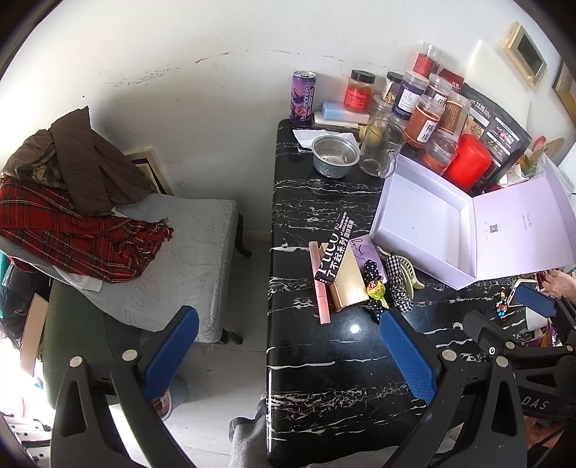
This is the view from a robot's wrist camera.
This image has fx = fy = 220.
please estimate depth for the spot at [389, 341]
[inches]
Looks like 3.8 inches.
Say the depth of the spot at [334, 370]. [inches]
11.0 inches or so.
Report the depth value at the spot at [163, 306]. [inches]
Roughly 22.3 inches from the viewpoint.
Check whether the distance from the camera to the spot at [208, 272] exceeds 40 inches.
no
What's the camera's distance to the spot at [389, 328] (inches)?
Looks like 3.9 inches.
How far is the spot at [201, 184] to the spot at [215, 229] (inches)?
They're about 9.0 inches apart.
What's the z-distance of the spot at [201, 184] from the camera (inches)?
Roughly 31.2 inches.
